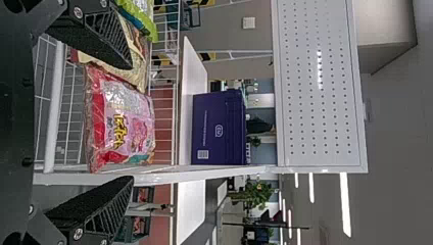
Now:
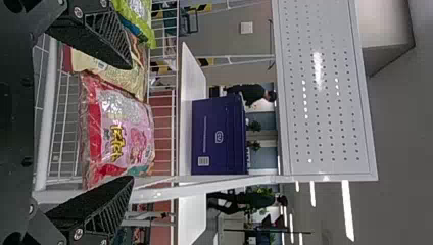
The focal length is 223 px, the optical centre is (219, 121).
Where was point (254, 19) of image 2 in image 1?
[257, 15]
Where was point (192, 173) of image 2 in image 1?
[192, 163]
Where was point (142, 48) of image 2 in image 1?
[144, 41]
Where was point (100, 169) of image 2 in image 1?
[103, 156]
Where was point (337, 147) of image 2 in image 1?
[330, 140]
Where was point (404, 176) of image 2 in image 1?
[402, 173]
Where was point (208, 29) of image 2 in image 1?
[211, 23]
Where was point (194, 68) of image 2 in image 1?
[195, 64]
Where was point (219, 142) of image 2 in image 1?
[218, 136]
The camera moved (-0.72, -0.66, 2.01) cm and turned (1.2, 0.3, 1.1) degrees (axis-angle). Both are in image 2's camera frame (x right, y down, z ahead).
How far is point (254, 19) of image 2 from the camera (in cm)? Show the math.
In image 1: (257, 15)
Lens distortion: small
Without the rotation = (257, 15) rotated by (-1.2, -0.3, -1.1) degrees = (253, 20)
Parallax in x = 253 - 254 = -1 px, too small to triangulate
Depth ≈ 234.1 cm
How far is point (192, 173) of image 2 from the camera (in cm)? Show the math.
In image 1: (192, 163)
Lens distortion: small
Without the rotation = (192, 163) rotated by (-1.2, -0.3, -1.1) degrees = (192, 168)
Parallax in y = 168 - 173 = -5 px, too small to triangulate
Depth ≈ 135.9 cm
